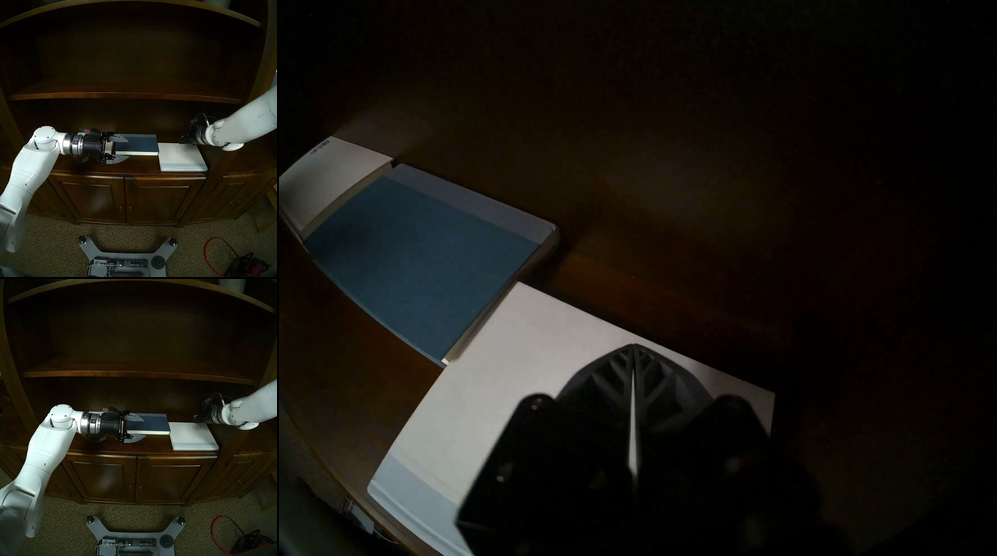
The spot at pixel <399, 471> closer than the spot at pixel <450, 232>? yes
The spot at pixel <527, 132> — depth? 208 mm
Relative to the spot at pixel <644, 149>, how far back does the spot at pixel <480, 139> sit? 45 mm
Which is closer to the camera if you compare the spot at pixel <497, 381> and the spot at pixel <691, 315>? the spot at pixel <497, 381>
